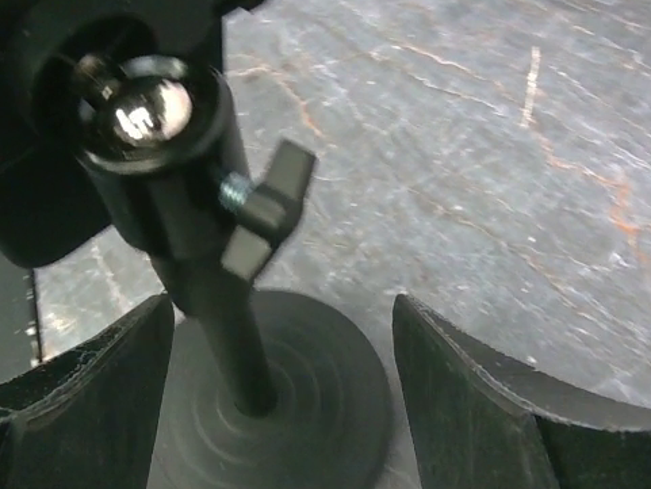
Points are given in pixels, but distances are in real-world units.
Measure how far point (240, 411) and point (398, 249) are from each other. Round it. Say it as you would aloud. eleven centimetres
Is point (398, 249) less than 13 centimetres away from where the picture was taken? no
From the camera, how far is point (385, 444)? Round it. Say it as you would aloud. twenty-two centimetres
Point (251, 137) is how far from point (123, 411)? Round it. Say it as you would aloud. twenty-four centimetres
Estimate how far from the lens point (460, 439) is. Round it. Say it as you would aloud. ten centimetres
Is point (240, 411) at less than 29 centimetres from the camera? yes
